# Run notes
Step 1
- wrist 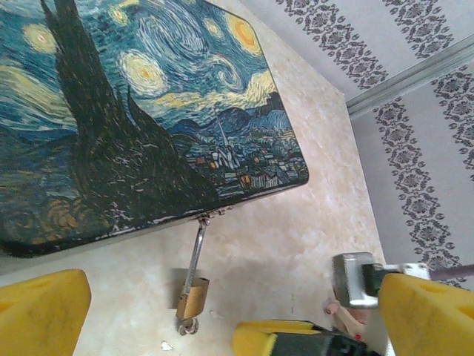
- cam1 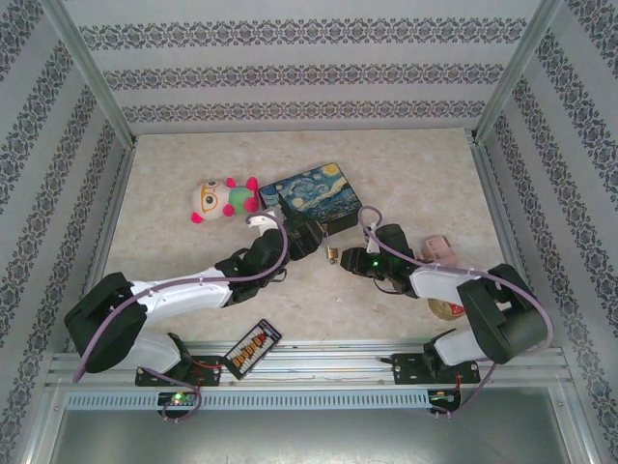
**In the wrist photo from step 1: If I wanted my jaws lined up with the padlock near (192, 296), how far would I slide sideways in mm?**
Left 31 millimeters

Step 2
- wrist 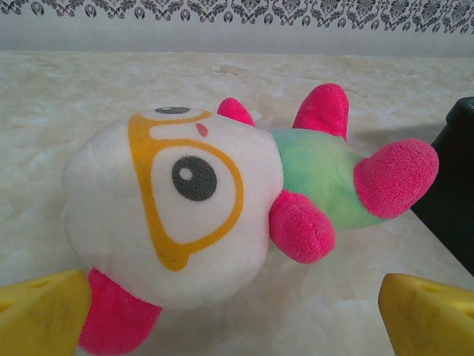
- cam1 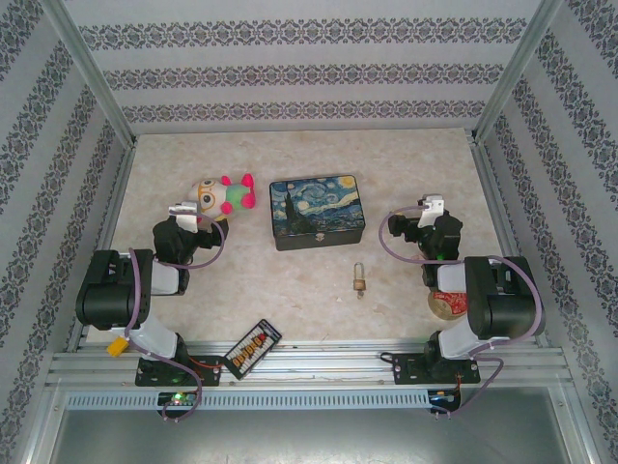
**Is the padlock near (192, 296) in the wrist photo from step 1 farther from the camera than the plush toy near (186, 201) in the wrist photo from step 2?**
Yes

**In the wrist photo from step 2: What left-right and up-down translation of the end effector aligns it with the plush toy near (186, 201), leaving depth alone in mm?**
Left 20 millimeters; up 11 millimeters

